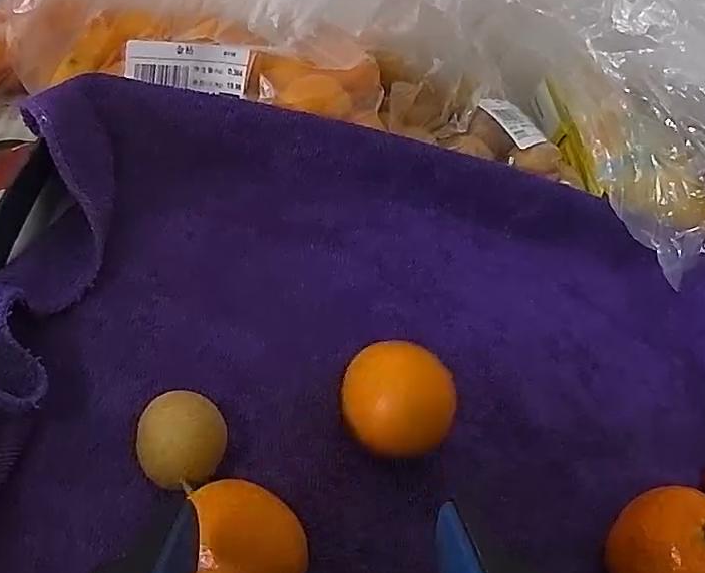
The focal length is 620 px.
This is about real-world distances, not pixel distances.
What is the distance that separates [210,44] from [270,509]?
7.60 inches

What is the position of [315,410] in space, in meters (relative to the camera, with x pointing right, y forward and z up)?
(-0.011, 0.188, -0.038)

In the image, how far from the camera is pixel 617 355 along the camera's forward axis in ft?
0.849

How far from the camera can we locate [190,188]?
0.777 ft

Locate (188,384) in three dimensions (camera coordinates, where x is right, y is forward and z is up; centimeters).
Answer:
(-5.0, 18.0, -2.9)

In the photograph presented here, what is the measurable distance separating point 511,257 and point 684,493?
0.140 m

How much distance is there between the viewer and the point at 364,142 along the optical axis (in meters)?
0.254

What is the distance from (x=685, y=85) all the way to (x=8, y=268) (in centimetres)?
24.6

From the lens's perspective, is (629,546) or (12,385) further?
(629,546)

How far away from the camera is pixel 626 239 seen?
289mm

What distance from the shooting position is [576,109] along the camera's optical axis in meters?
0.269

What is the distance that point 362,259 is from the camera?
24.4 centimetres

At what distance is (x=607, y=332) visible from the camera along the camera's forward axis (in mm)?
268

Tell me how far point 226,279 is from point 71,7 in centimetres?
12.9

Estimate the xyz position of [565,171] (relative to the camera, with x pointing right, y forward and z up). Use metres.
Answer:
(0.107, 0.295, 0.059)

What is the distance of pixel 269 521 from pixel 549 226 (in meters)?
0.206

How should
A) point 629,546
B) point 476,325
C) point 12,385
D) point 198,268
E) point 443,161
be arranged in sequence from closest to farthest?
1. point 12,385
2. point 629,546
3. point 198,268
4. point 476,325
5. point 443,161

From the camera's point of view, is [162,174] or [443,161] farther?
[443,161]

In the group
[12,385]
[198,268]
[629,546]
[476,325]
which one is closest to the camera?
[12,385]

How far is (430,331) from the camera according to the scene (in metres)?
0.229

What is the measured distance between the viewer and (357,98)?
0.845 ft

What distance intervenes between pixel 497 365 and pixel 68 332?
15.3cm

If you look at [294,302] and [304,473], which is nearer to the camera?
[304,473]
